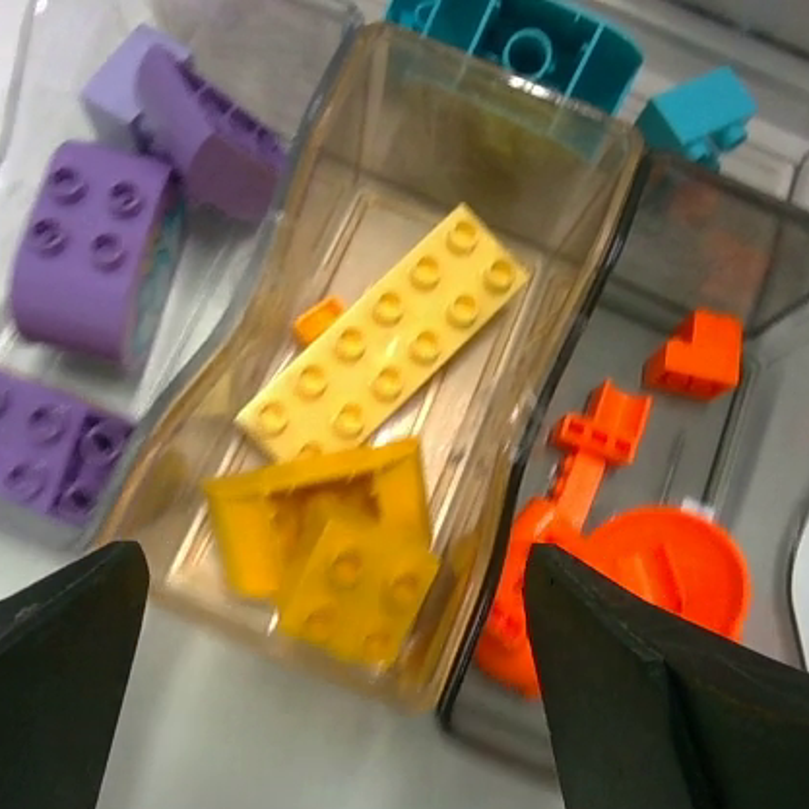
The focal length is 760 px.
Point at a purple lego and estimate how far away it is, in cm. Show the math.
Pixel: (107, 198)
Endpoints: (69, 349), (127, 154)
Apparent span = sqrt((127 - 69)**2 + (349 - 154)**2) = 203 px
Actual span ~ 5.6 cm
Distance from the camera = focal length * actual span / apparent span = 760 * 5.6 / 203 = 21.0 cm
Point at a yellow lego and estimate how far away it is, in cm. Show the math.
Pixel: (323, 406)
Endpoints: (269, 455), (498, 242)
Apparent span = sqrt((498 - 269)**2 + (455 - 242)**2) = 313 px
Actual span ~ 9.4 cm
Distance from the camera = focal length * actual span / apparent span = 760 * 9.4 / 313 = 22.8 cm
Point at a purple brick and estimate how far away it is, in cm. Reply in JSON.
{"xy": [12, 437], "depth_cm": 19.2}
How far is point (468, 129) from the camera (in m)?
0.21
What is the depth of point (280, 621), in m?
0.18
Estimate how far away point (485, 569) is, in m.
0.17
